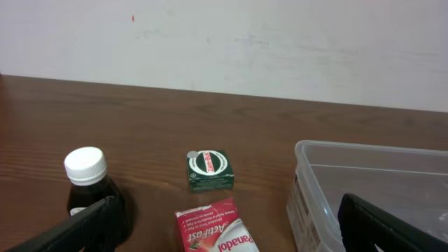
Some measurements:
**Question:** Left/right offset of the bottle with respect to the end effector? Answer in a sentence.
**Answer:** The TCP must translate sideways to align with the bottle, by 117 millimetres left.

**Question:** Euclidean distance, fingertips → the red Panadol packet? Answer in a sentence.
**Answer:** From the fingertips, the distance to the red Panadol packet comes to 157 millimetres.

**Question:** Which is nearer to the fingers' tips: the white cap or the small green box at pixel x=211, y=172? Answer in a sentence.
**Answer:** The hand is nearer to either the white cap or the small green box, and that one is the white cap.

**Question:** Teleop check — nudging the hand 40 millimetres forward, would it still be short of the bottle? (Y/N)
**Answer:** Y.

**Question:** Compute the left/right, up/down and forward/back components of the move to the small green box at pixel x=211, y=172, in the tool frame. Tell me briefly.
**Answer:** Go 20 millimetres left, 128 millimetres down and 189 millimetres forward.

